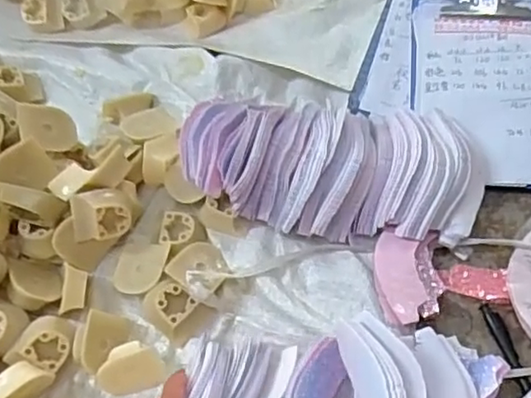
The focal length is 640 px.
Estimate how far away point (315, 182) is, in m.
0.533
